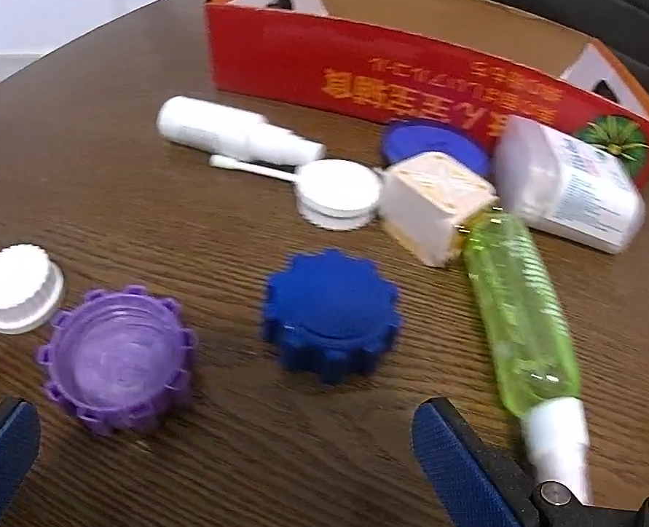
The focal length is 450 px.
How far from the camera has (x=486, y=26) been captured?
0.404m

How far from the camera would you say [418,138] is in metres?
0.257

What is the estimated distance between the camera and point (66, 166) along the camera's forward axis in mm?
232

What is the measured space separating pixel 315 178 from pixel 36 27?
908 millimetres

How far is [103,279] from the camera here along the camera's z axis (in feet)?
0.581

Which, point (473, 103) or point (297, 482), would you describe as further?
point (473, 103)

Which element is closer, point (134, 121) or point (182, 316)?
point (182, 316)

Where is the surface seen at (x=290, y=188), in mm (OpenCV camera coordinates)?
(-17, -39, 233)

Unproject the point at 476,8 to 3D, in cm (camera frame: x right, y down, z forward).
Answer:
(17.2, -25.9, 39.3)

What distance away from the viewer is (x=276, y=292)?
0.163 meters

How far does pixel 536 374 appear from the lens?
143 millimetres

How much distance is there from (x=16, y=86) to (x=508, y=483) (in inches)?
17.70

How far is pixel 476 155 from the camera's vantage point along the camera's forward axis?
254 millimetres

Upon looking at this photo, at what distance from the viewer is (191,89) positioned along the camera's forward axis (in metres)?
0.311

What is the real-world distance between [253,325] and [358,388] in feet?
0.156

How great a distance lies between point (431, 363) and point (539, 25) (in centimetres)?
40.0

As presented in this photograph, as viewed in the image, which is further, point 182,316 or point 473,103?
point 473,103
